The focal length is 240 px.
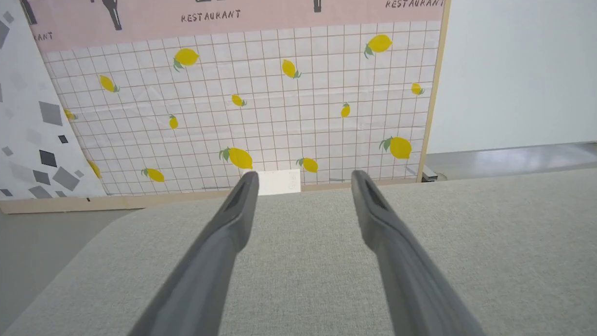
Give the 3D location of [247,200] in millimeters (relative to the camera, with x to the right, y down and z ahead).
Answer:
(-20, 13, 92)

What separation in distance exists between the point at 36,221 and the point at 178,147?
29.46 inches

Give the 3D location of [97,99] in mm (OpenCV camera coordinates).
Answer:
(-659, -223, 743)

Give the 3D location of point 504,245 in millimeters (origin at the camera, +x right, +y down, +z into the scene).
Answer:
(222, 83, 251)

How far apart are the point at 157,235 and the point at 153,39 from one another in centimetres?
62.6

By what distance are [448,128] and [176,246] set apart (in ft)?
3.650

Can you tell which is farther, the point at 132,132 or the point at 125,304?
the point at 132,132

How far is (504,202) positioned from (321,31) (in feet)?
2.014

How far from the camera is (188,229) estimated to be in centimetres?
33.0

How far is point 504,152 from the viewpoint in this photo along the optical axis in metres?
1.083

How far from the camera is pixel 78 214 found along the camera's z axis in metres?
0.966

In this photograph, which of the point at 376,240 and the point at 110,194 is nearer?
the point at 376,240

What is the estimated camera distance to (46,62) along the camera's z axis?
675 millimetres

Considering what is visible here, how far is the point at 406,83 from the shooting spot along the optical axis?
0.759 meters

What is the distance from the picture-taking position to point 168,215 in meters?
0.370

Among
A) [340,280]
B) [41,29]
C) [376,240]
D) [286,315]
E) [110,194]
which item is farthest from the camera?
[110,194]

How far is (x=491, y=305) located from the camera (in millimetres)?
198

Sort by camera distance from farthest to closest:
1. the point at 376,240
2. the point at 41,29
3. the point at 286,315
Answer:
the point at 41,29 → the point at 286,315 → the point at 376,240

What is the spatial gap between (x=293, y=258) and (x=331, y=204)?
11.1 centimetres

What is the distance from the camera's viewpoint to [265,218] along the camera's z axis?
33.4 cm

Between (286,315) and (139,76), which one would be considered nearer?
(286,315)

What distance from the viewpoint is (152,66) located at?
70.5cm

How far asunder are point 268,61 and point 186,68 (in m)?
0.255
